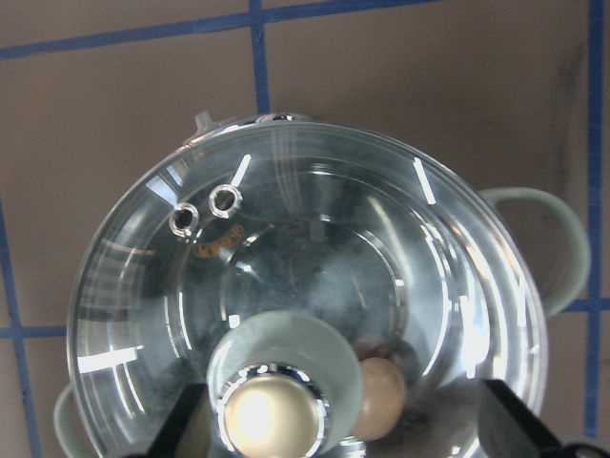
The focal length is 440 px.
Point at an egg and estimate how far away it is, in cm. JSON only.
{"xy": [384, 400], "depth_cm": 26.7}
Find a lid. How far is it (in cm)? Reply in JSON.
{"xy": [420, 281], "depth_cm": 26.5}
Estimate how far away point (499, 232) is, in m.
0.21
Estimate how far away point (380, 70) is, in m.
0.32
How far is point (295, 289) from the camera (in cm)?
28.6
